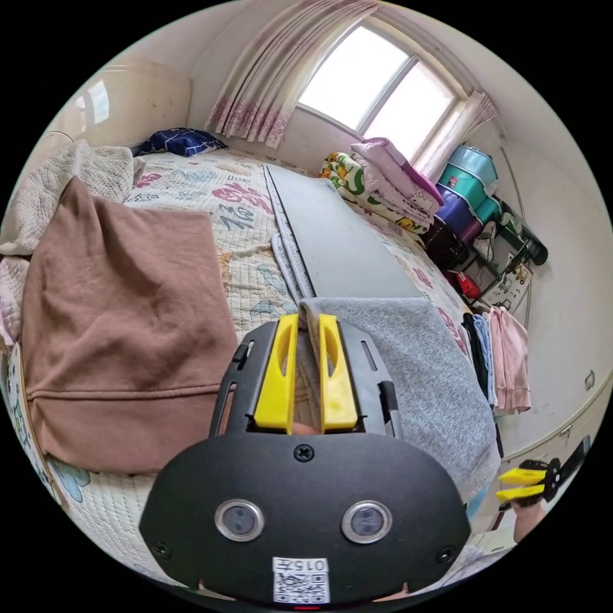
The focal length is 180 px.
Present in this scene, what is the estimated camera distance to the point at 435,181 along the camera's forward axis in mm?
1608

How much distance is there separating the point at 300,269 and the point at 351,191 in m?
1.27

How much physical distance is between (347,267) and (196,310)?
397 mm

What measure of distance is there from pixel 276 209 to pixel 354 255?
1.040ft

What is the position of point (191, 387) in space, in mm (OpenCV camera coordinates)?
(-125, 80, 157)

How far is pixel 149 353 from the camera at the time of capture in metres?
0.14

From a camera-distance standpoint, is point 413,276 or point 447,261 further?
point 447,261

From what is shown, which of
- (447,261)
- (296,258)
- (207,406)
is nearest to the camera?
(207,406)

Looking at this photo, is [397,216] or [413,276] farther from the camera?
[397,216]

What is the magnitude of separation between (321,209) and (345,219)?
135mm

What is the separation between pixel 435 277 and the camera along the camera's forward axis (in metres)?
1.11

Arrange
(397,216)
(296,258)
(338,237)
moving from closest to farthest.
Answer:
(296,258), (338,237), (397,216)

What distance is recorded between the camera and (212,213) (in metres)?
0.40

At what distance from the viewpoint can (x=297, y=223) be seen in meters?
0.52

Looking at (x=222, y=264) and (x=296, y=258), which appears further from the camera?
(x=296, y=258)

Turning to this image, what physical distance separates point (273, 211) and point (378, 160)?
3.843 ft

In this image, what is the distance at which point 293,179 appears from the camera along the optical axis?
1.00 m

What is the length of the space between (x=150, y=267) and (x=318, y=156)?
7.171ft

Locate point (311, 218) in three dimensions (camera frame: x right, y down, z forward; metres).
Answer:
(0.014, -0.346, 0.609)

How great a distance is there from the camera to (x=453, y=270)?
2.16 meters

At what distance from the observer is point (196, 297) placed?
8.04 inches

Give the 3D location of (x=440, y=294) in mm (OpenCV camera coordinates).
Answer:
(814, -110, 923)

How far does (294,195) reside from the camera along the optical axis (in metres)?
0.73
